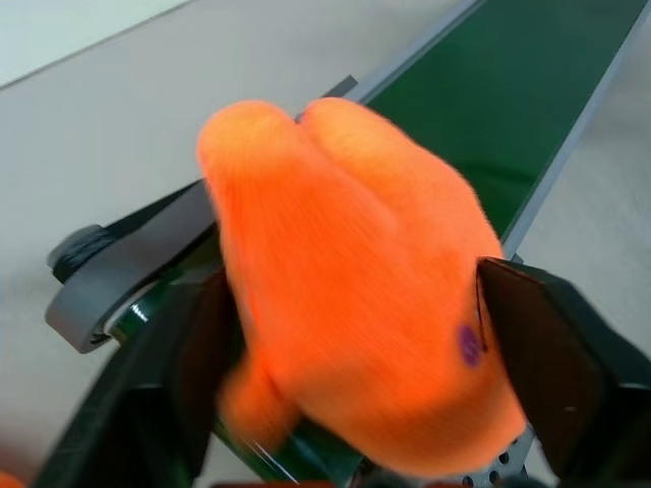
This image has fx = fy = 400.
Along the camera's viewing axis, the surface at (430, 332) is 85mm out.
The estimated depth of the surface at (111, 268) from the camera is 110mm.
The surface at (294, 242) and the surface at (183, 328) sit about 27mm from each other.
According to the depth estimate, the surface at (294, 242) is 81mm from the camera.
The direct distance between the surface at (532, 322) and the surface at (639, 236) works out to 297mm.
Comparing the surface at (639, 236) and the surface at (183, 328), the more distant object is the surface at (639, 236).
